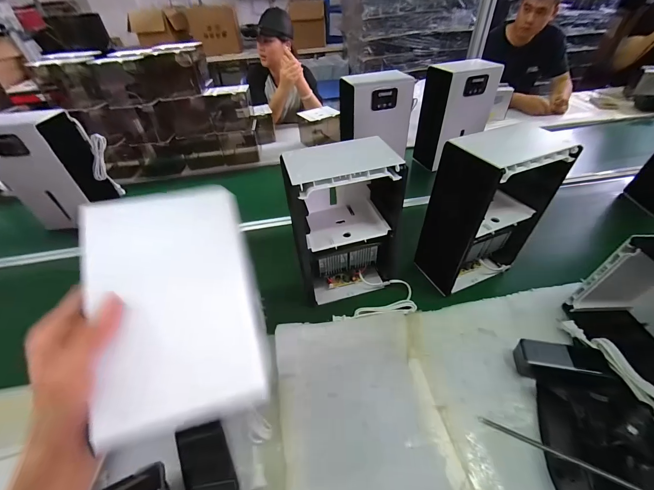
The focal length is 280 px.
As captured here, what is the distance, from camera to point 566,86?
1.759m

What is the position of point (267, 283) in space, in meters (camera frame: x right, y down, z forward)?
(-0.155, 0.102, 0.738)

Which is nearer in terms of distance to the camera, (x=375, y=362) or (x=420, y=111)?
(x=375, y=362)

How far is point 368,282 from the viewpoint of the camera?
753mm

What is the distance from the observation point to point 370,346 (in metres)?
0.583

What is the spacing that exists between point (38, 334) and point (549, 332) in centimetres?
81.1

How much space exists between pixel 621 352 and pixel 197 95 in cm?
144.4

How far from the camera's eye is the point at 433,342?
1.986ft

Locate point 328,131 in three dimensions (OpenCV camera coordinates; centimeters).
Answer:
(1.0, -59.6, 148.5)

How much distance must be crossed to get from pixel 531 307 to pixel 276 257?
0.625 metres

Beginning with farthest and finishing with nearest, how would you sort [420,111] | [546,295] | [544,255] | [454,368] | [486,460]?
[544,255] > [420,111] > [546,295] > [454,368] > [486,460]

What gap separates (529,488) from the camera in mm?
426

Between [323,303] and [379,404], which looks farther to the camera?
[323,303]

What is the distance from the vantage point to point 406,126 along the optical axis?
3.314ft

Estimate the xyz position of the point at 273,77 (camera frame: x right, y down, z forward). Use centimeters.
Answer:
(-29.9, -93.0, 156.6)

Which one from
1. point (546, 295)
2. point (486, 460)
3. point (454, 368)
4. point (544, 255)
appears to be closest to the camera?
point (486, 460)

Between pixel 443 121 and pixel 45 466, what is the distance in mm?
1209

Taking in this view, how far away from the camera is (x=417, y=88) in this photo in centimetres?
129.1

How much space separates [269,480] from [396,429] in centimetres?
21.9

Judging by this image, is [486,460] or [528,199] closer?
[486,460]

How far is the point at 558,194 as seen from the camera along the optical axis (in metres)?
1.229

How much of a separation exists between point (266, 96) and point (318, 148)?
4.211 feet

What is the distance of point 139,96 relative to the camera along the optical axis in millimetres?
1285
